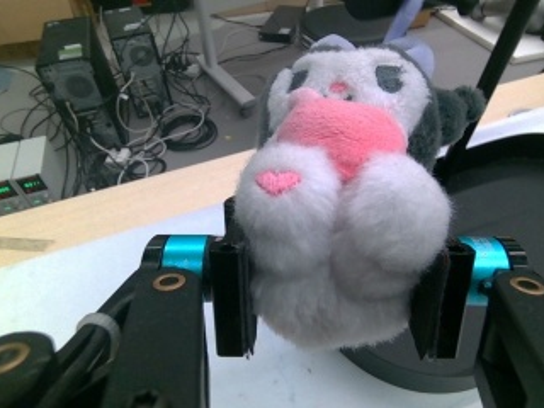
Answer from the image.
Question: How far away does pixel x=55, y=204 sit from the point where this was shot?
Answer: roughly 36.2 centimetres

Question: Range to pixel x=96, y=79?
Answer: roughly 126.6 centimetres

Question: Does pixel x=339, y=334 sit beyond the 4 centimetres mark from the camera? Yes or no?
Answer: yes

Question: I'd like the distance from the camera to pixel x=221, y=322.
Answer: roughly 8.0 centimetres

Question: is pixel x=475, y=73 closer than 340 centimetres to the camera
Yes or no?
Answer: yes

